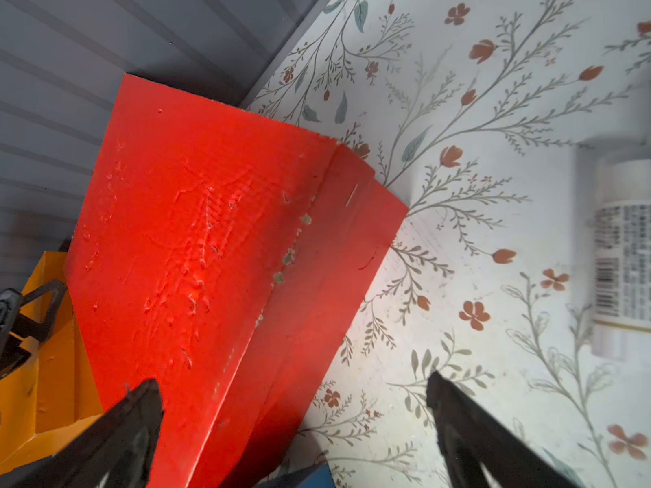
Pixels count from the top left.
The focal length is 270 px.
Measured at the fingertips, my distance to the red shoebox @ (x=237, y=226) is 9 cm.
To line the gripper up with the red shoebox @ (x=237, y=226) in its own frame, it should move 4 cm left and 3 cm up.
